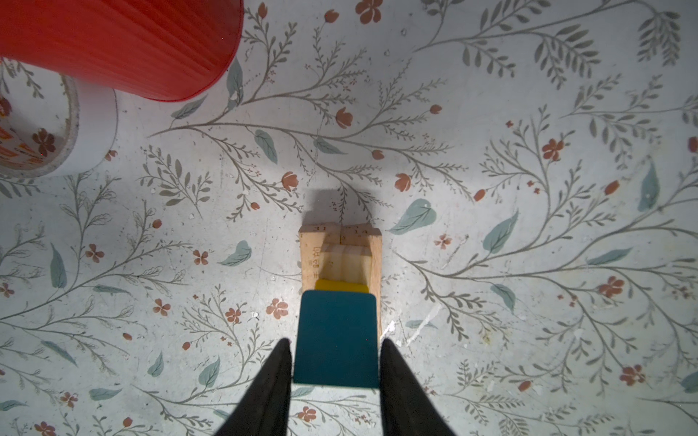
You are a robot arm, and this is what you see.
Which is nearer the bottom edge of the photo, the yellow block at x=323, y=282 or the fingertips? the fingertips
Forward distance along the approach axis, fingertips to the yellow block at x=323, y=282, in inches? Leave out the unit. 1.6
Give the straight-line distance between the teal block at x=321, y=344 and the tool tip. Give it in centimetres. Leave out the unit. 1.1
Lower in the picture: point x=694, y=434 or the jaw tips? point x=694, y=434
